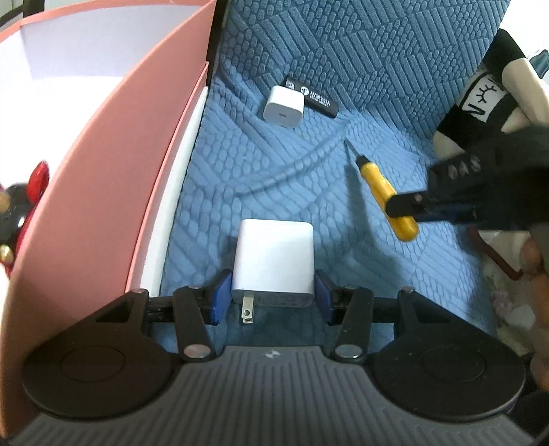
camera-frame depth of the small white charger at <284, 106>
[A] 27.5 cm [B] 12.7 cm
A
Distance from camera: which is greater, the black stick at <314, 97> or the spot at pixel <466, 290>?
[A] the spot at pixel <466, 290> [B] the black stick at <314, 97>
B
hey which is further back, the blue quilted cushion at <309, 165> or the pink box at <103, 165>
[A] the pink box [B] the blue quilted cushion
B
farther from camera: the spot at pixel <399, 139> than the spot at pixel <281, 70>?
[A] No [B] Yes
B
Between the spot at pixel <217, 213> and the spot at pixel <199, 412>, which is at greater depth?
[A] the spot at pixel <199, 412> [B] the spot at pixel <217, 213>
B
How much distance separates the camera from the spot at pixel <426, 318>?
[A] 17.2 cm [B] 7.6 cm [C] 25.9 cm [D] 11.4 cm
B
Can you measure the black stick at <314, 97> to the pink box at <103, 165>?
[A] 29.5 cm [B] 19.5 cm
A
